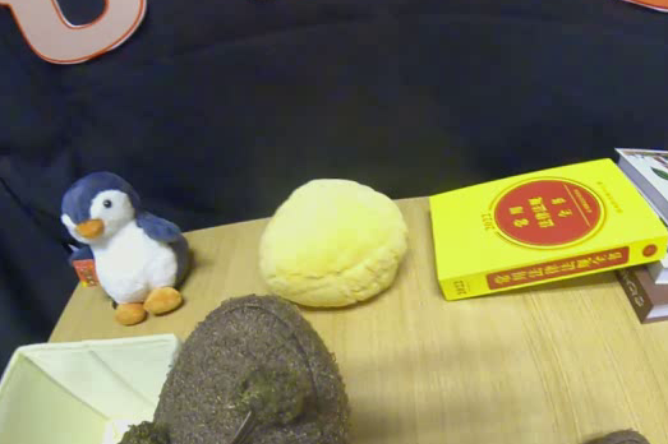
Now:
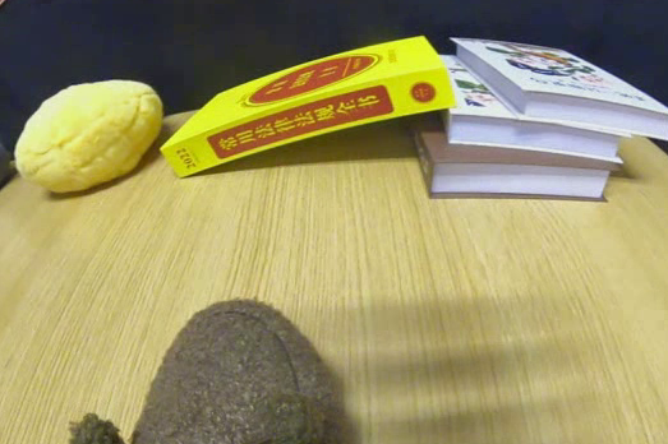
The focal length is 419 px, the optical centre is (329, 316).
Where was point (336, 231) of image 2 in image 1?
[603, 360]
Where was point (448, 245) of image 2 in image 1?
[661, 363]
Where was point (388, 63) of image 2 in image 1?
[616, 212]
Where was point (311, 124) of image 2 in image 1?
[571, 269]
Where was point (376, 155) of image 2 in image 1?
[595, 282]
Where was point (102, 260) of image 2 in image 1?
[431, 388]
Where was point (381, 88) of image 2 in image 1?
[625, 247]
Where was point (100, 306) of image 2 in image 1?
[459, 432]
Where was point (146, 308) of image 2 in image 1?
[503, 430]
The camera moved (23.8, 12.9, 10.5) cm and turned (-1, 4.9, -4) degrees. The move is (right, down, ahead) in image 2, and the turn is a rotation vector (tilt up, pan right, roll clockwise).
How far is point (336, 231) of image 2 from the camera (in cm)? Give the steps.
Same point in image 1: (603, 360)
Lens distortion: too large to triangulate
Depth by eye ≈ 27.8 cm
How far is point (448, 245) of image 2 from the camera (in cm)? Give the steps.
Same point in image 1: (661, 363)
Lens distortion: too large to triangulate
Depth by eye ≈ 25.7 cm
